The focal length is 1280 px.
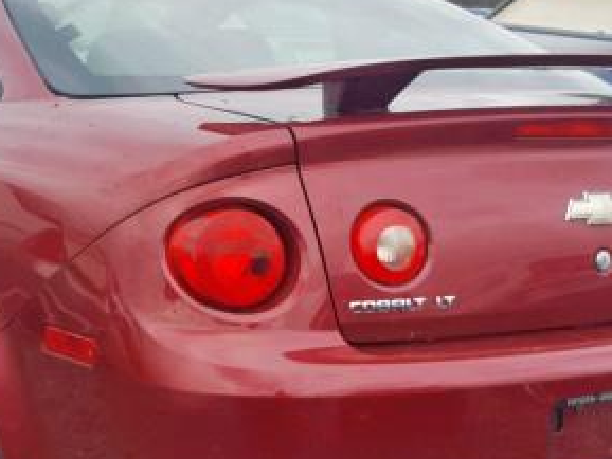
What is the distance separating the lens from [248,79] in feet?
7.14

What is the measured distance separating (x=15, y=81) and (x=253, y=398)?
38.9 inches

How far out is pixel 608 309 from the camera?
7.40 feet

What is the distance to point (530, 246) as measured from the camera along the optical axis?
2.17 metres

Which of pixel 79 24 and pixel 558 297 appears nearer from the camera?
pixel 558 297

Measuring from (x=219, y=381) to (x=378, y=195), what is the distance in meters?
0.40

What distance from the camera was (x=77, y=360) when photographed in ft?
7.00

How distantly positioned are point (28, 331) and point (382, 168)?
2.25 ft

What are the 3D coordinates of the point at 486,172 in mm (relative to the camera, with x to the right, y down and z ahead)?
(305, -97, 2183)

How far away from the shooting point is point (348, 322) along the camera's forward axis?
6.73ft

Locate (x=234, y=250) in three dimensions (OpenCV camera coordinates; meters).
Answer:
(-0.11, 0.03, 2.03)

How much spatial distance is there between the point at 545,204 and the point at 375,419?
0.49m

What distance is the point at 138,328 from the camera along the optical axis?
2030 millimetres

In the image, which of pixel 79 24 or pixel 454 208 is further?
pixel 79 24

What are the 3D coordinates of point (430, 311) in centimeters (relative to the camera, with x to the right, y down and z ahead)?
(20, 13, 210)

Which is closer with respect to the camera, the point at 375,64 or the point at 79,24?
the point at 375,64

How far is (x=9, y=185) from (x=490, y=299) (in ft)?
2.98

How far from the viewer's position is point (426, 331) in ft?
6.89

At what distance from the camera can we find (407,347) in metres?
2.09

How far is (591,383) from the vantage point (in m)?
2.17

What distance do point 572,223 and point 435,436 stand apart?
0.46 metres
